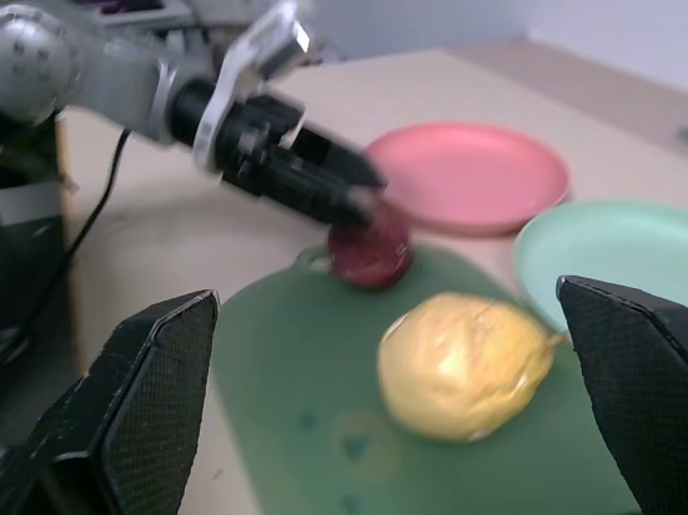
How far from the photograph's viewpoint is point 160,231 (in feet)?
1.39

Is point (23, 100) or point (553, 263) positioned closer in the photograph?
point (23, 100)

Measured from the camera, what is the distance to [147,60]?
0.30 meters

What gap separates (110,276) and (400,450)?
0.853 ft

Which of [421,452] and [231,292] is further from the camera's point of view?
[231,292]

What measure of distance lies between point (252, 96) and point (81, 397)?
28.9 centimetres

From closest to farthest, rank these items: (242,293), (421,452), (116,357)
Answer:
(116,357) → (421,452) → (242,293)

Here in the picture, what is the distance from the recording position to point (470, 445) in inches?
10.39

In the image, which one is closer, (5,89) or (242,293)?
(5,89)

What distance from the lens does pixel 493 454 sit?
0.851 feet

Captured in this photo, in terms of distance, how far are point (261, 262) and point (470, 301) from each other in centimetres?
19.0

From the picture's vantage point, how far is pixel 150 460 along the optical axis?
6.6cm

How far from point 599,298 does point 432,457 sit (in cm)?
20.0

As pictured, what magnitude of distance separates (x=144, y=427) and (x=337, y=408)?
0.23 meters

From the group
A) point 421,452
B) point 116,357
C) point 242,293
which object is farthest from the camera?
point 242,293

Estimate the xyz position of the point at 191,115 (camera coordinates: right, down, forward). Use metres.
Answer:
(-0.096, -0.090, 0.313)

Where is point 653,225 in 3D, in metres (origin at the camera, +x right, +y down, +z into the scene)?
(0.251, -0.026, 0.398)

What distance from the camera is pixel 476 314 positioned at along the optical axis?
24.3 centimetres

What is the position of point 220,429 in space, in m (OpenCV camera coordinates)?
(-0.070, 0.099, 0.277)

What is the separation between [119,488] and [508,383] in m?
0.20

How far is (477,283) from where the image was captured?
1.196 feet

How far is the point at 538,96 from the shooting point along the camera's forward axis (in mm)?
670

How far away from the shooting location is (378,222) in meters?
0.33
